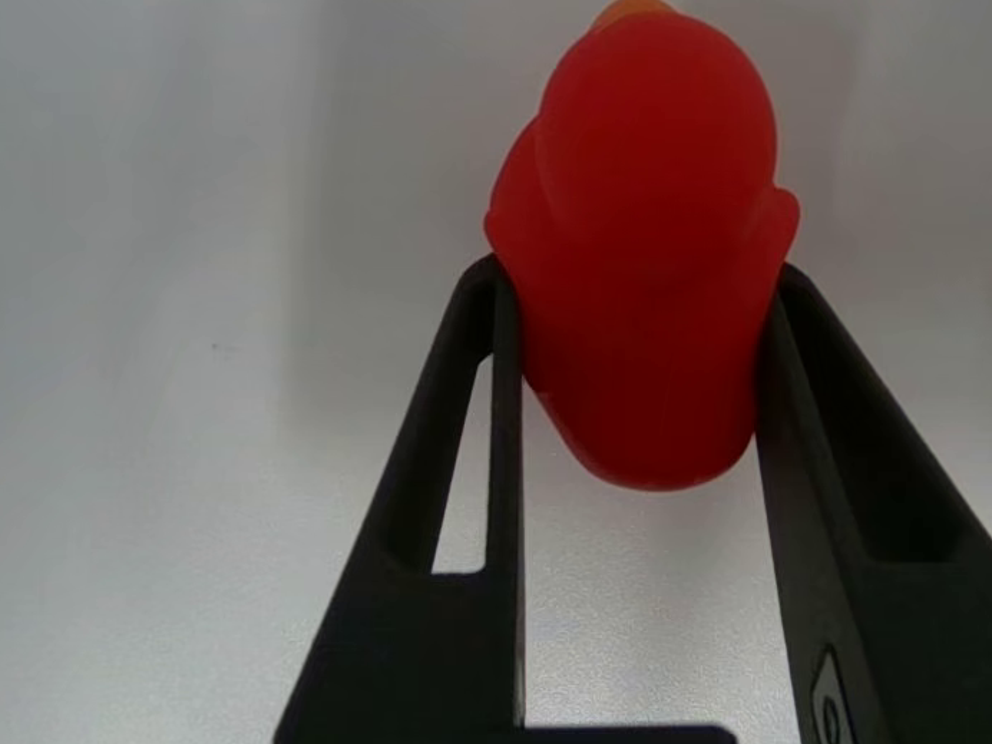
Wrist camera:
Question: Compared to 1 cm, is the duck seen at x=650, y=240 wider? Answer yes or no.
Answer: Yes.

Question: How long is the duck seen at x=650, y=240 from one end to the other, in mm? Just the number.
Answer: 53

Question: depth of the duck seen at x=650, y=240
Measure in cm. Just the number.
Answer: 9.5

